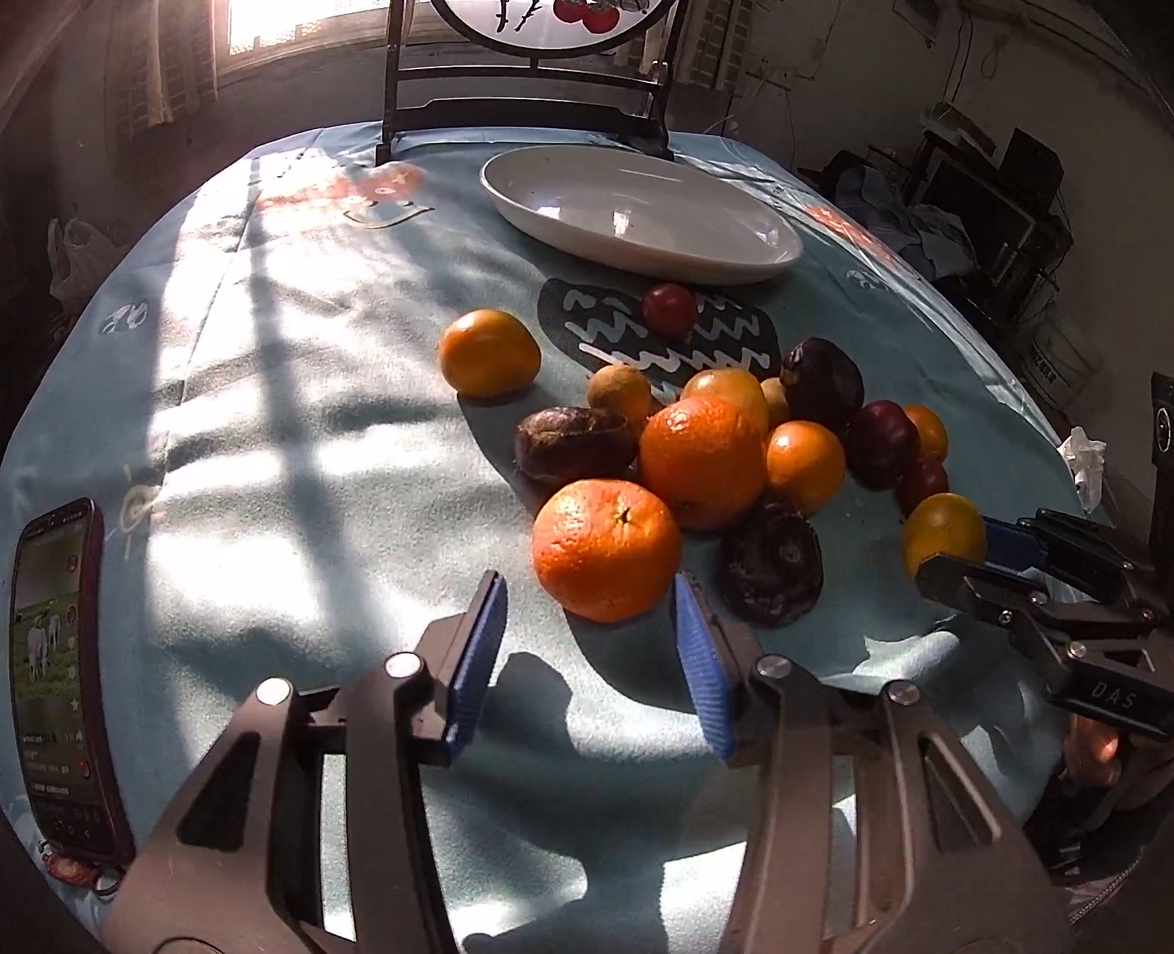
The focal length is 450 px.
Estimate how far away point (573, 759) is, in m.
0.103
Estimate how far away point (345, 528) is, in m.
0.141
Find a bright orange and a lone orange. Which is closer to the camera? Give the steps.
Bright orange: pixel (607, 558), depth ≈ 11.9 cm
Lone orange: pixel (487, 352), depth ≈ 16.9 cm
Comparison: 11.9 < 16.9
Answer: bright orange
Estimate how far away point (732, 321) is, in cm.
25.9
